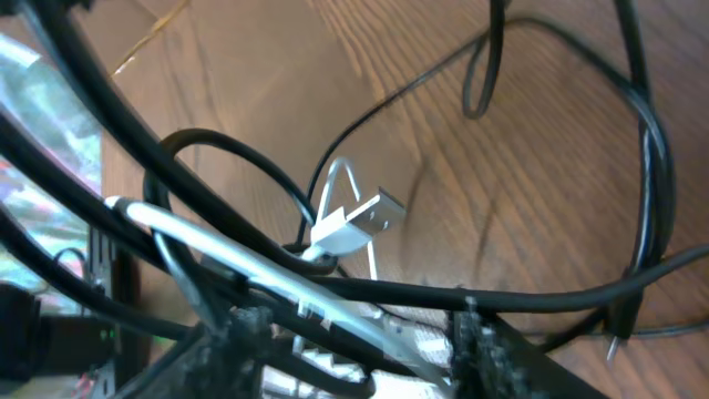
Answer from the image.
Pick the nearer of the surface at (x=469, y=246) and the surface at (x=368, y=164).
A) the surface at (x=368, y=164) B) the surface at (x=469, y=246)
B

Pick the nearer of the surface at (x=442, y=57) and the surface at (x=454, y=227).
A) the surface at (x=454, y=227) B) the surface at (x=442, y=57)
A

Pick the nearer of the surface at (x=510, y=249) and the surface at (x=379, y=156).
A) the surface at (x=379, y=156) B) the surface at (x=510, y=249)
B

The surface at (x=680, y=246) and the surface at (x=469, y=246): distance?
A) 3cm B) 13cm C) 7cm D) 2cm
B

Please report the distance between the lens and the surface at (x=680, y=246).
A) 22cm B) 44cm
A

